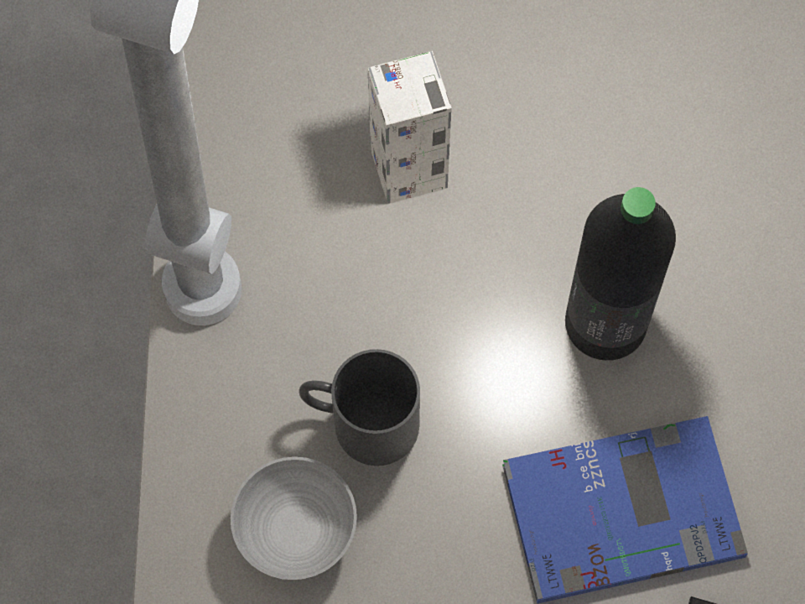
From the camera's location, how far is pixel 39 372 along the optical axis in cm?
302.2

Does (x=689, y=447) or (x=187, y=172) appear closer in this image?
(x=187, y=172)

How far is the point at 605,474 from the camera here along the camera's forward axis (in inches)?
78.18

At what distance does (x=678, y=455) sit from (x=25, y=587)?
4.166 feet

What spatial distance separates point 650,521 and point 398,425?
282 millimetres

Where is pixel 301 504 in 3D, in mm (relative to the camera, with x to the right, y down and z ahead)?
(-104, 208, 1988)

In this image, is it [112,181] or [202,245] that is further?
[112,181]

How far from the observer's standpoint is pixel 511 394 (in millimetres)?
2034

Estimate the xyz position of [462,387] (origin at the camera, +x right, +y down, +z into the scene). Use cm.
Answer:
(6.3, 8.9, 203.8)

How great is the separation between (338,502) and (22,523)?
1099 mm

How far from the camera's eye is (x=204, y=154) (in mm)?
2135

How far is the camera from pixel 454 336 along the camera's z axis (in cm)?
205.8

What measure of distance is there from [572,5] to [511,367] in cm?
44.1

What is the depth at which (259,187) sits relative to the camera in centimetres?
212.1

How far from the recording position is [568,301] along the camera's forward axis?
201.2 cm

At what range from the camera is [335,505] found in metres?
1.97
